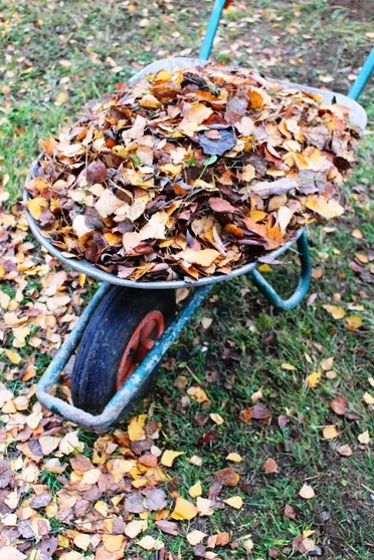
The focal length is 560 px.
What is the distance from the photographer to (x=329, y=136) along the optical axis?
2066 mm

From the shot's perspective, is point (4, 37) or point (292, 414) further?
point (4, 37)

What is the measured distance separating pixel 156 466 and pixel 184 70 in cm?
154

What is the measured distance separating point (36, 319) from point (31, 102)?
184cm

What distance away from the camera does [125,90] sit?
2201 mm

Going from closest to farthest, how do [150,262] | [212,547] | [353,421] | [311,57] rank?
[150,262], [212,547], [353,421], [311,57]

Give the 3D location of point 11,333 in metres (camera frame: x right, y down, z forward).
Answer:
(-0.81, 0.25, 2.60)

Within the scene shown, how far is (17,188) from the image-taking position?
128 inches

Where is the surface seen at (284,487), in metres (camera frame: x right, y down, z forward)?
(0.36, 0.78, 2.12)

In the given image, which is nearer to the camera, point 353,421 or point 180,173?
point 180,173

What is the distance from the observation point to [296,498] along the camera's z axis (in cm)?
210

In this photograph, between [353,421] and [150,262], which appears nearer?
[150,262]

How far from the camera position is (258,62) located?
4.16 meters

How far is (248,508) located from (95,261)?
1.09 metres

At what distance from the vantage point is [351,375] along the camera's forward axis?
247 centimetres

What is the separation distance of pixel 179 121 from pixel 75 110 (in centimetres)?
203

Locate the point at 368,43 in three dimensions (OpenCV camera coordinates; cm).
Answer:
(135, -176, 417)

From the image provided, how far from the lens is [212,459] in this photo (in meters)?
2.20

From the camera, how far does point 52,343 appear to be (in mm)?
2560

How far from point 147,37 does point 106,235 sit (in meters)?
3.19

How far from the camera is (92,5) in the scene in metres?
4.61

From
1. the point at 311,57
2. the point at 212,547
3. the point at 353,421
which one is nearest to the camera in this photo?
the point at 212,547

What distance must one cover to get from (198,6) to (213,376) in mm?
3536
